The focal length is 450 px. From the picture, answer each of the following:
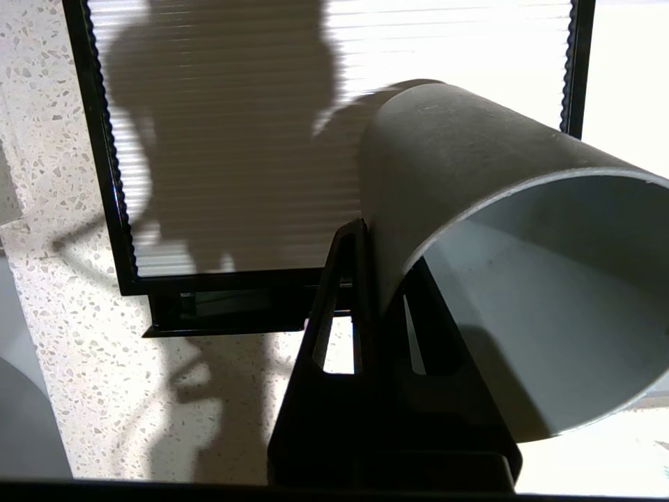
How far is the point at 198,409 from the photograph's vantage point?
31.5 centimetres

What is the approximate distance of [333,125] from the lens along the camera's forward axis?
0.682 feet

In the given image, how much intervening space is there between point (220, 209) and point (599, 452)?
32.3cm

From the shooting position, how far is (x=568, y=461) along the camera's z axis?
1.098ft

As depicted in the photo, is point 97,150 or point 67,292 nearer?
point 97,150

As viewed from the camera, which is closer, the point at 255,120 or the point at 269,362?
the point at 255,120

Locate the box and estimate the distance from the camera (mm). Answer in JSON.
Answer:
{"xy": [118, 209], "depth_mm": 207}

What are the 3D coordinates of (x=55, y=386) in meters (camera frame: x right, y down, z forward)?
(-0.190, 0.092, 0.307)

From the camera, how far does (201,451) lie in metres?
0.325

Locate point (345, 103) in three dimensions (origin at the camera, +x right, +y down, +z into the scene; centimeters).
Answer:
(0.5, -6.7, 20.7)

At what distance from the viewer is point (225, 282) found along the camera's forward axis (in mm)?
217

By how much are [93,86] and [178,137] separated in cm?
3.9

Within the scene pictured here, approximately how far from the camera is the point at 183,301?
0.788 feet

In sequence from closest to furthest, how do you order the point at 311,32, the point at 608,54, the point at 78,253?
the point at 311,32, the point at 78,253, the point at 608,54

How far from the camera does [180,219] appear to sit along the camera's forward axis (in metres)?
0.212

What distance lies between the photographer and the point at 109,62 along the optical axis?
0.639 ft

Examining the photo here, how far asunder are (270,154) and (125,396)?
0.211 meters

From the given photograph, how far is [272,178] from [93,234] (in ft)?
0.455
